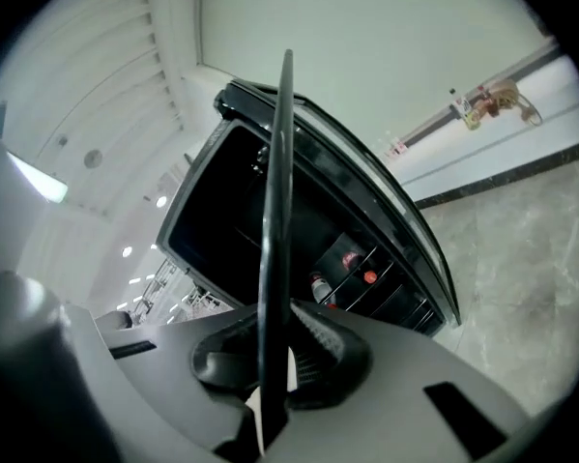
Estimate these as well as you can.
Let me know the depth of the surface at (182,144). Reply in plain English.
The range from the camera to the surface at (182,144) is 205.2 cm.
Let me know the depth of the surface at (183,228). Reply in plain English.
The range from the camera to the surface at (183,228) is 30.4 cm.
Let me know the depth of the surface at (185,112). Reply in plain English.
The range from the camera to the surface at (185,112) is 164.3 cm.
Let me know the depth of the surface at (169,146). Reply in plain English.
The range from the camera to the surface at (169,146) is 192.6 cm.
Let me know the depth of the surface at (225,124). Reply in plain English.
The range from the camera to the surface at (225,124) is 22.1 cm.
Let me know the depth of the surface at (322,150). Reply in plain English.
The range from the camera to the surface at (322,150) is 22.3 cm.
